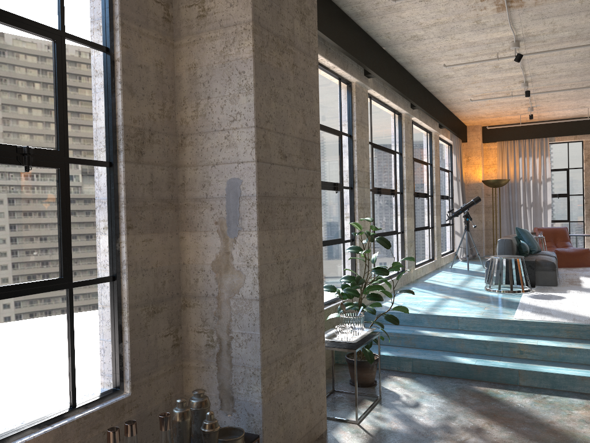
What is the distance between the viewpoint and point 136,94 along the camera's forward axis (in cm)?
289

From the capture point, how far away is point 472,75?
7877 millimetres

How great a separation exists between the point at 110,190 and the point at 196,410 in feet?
4.17

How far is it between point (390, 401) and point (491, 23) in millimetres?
4189

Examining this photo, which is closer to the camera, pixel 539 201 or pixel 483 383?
pixel 483 383

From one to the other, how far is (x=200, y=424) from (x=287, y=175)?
5.11ft

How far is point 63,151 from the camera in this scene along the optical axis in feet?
8.29

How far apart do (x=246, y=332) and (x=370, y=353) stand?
77.9 inches

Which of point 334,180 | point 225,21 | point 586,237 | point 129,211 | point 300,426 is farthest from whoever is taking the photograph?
point 586,237

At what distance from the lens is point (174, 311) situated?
315 cm

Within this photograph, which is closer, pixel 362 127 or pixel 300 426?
pixel 300 426

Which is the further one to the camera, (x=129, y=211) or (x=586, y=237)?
(x=586, y=237)

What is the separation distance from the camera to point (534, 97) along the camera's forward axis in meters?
9.49

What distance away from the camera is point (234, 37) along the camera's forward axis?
2.99 meters

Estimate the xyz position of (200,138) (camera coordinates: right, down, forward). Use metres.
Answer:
(-0.57, -0.51, 3.12)

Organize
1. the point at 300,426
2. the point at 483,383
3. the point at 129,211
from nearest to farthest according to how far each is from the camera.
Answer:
the point at 129,211
the point at 300,426
the point at 483,383

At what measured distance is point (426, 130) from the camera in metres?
9.65

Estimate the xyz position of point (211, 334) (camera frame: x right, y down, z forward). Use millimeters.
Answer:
(-511, 686, 3114)

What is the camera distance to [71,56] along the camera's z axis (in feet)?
8.50

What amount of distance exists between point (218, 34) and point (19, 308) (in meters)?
1.85

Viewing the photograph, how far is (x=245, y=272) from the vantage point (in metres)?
2.99

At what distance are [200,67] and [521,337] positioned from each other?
13.4 ft

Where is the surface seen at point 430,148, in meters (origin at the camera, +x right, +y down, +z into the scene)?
(2.66, -1.44, 10.06)
